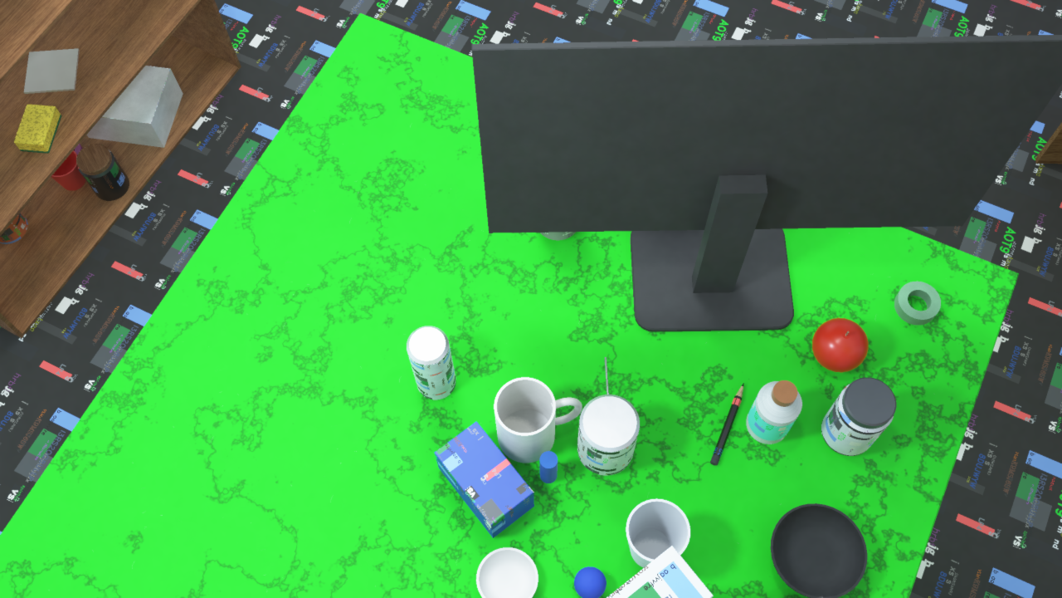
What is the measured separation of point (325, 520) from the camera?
143.5cm

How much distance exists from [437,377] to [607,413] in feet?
0.732

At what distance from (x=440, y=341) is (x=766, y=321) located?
0.459 m

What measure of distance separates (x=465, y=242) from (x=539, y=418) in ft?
0.938

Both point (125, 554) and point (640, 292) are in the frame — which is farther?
point (640, 292)

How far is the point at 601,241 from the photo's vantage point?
5.259ft

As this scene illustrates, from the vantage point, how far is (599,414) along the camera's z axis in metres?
1.376

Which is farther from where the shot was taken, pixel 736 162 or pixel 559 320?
pixel 559 320

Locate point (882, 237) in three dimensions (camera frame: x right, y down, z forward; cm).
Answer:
(50.3, -8.8, 160.1)

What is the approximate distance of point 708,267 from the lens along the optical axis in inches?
58.47

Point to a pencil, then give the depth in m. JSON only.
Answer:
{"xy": [727, 427], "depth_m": 1.472}

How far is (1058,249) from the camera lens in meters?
2.475

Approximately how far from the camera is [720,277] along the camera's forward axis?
59.56 inches

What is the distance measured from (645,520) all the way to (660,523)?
0.022 m

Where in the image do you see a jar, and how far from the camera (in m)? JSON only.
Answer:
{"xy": [859, 416], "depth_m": 1.360}

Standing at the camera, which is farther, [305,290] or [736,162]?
[305,290]

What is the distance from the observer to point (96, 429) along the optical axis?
1490mm

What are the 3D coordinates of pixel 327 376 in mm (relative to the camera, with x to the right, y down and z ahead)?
(-276, 105, 1519)

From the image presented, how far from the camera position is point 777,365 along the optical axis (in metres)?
1.519
